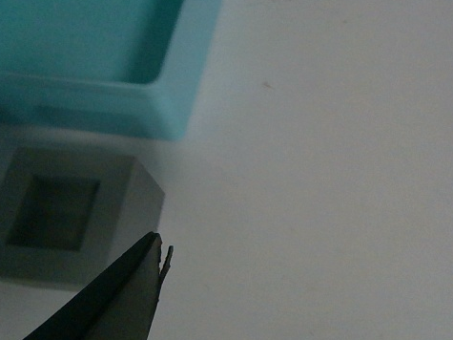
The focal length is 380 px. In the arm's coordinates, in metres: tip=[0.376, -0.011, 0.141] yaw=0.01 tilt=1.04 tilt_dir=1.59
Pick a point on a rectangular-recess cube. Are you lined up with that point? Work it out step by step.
Rectangular-recess cube: at (59, 216)
Spot straight below the gripper: (278, 322)
Offset right in the picture ≈ -0.157 m
Offset up in the picture ≈ 0.060 m
Picture right, in the arm's axes = (cos(yaw), sin(yaw)) = (cos(0.01), sin(0.01)) = (1.000, 0.010)
Picture up, in the arm's axes = (-sin(yaw), cos(yaw)) = (-0.010, 1.000)
Move = offset right * picture right + offset up * picture up = -0.157 * (1.000, 0.010) + 0.060 * (-0.010, 1.000) = (-0.158, 0.058) m
Goal = tip + move = (0.376, -0.011) + (-0.158, 0.058) = (0.218, 0.047) m
Length of the move = sqrt((-0.158)^2 + 0.058^2) = 0.168 m
Lined up (within 0.02 m)? 0.168 >= 0.02, so no
